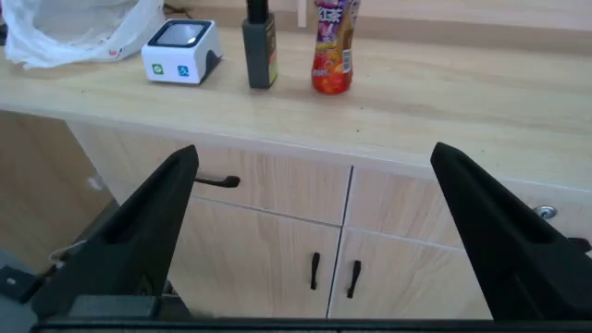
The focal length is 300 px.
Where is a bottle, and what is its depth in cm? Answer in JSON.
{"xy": [329, 65], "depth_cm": 43.9}
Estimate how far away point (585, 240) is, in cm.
38.5
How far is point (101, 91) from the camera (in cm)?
51.2
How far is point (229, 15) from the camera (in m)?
0.750
